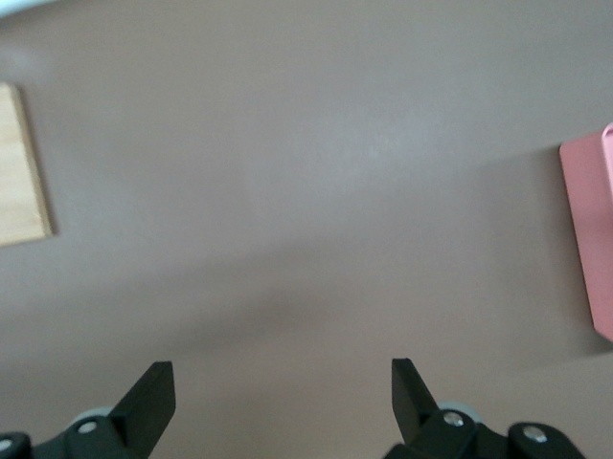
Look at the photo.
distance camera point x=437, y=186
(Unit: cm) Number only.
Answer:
56.3
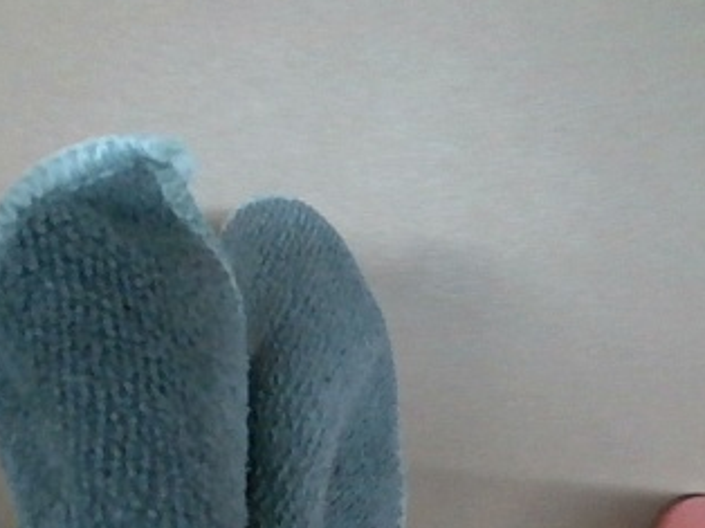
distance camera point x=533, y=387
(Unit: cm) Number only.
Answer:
25.7
